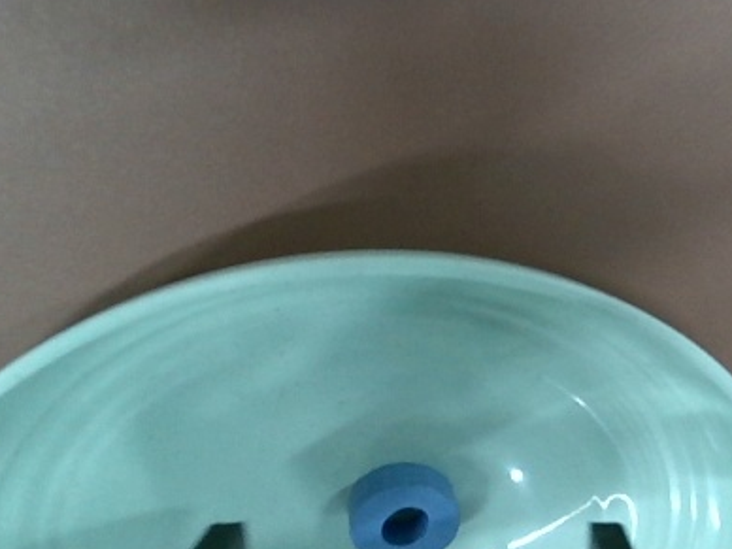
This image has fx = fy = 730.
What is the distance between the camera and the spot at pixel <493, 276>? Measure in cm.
Depth: 12.1 cm.
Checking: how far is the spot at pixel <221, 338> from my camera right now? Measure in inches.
The spot at pixel <221, 338> sits about 5.6 in away.
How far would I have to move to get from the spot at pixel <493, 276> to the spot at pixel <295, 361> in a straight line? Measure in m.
That's roughly 0.047 m.
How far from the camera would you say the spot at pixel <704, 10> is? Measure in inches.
The depth is 5.0 in.
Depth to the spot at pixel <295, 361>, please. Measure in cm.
About 14.8 cm from the camera.
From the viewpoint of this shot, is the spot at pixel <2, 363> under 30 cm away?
yes
